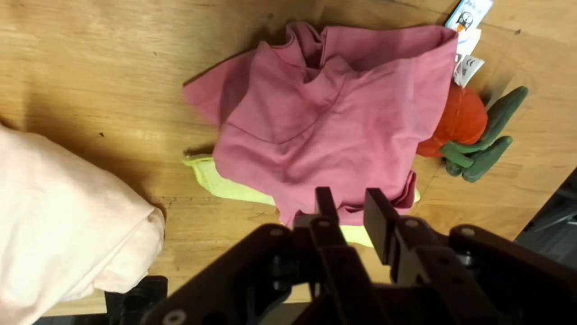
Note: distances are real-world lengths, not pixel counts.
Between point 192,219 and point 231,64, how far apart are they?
196mm

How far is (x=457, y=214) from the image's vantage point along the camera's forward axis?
1.596 feet

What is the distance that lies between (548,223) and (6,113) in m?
2.633

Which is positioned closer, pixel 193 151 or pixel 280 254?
pixel 280 254

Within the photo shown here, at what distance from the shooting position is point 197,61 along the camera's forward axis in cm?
28.8

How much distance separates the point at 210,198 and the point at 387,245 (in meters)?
0.277

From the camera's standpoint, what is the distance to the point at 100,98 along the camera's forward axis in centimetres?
29.1

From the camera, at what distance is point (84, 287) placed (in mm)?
305

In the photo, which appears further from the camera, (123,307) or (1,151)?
(123,307)

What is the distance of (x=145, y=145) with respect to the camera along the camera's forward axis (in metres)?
0.326

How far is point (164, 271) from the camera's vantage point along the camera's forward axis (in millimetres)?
438

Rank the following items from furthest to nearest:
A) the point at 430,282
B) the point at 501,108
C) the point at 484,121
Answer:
the point at 501,108
the point at 484,121
the point at 430,282

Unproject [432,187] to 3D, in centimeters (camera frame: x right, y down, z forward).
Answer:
(19.0, 3.0, 44.1)

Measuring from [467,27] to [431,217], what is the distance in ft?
0.880

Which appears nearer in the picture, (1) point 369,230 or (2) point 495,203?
(1) point 369,230

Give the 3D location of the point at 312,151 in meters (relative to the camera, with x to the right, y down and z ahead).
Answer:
(0.019, -0.011, 0.275)

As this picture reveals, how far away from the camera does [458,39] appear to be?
289 millimetres

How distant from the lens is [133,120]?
309 mm

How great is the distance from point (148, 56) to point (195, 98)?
0.167ft

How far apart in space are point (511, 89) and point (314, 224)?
359mm

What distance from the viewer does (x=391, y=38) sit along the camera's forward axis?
293 mm

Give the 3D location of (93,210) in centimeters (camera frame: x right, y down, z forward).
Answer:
(-16.0, 3.7, 27.0)

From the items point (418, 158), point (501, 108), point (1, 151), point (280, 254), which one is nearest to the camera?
point (280, 254)
